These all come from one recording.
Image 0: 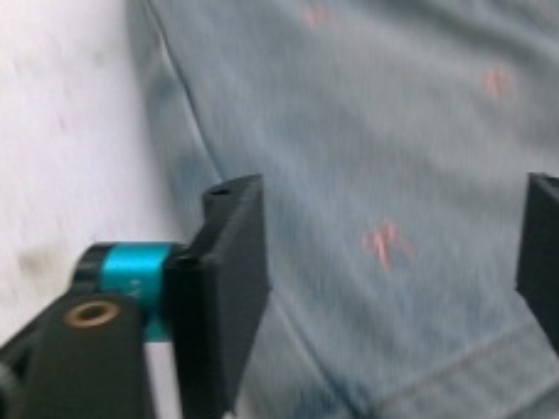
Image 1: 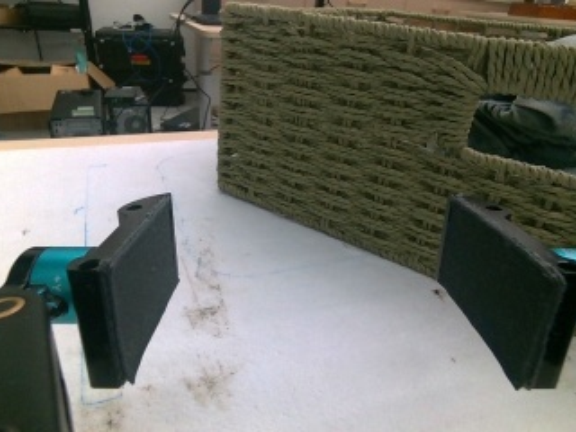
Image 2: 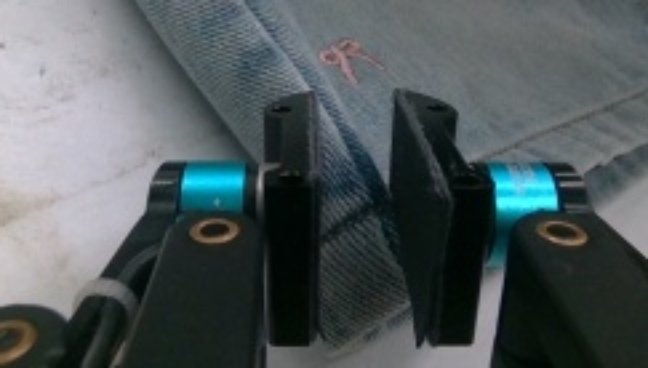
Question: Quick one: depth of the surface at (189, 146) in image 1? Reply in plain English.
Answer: The camera sees the surface at (189, 146) in image 1 at a depth of 14.0 in.

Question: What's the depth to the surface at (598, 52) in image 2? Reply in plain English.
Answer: In camera coordinates, the surface at (598, 52) in image 2 has a depth of 8.0 in.

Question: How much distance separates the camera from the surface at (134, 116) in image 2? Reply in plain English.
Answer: From where the picture was taken, the surface at (134, 116) in image 2 is about 5.7 in away.

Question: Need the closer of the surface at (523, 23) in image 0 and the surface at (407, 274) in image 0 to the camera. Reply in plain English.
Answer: From the camera's viewpoint, the closer of the surface at (523, 23) in image 0 and the surface at (407, 274) in image 0 is the surface at (407, 274) in image 0.

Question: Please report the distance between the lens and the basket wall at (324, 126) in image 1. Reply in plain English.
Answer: From where the picture was taken, the basket wall at (324, 126) in image 1 is about 8.9 in away.

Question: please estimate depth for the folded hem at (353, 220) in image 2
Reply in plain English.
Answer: Looking through the camera, the folded hem at (353, 220) in image 2 is about 4.2 in away.

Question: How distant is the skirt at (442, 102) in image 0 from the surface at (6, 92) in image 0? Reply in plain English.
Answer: distance from the surface at (6, 92) in image 0 to the skirt at (442, 102) in image 0 is roughly 6.5 in

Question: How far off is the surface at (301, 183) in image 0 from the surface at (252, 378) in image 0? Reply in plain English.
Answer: Between the surface at (252, 378) in image 0 and the surface at (301, 183) in image 0, the distance is 2.6 in.

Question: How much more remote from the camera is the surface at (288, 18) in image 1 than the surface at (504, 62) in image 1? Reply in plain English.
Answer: The surface at (288, 18) in image 1 sits deeper in the scene than the surface at (504, 62) in image 1, by 1.8 in.

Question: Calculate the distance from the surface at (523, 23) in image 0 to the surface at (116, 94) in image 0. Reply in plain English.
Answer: The actual distance between the surface at (523, 23) in image 0 and the surface at (116, 94) in image 0 is close to 7.4 in.

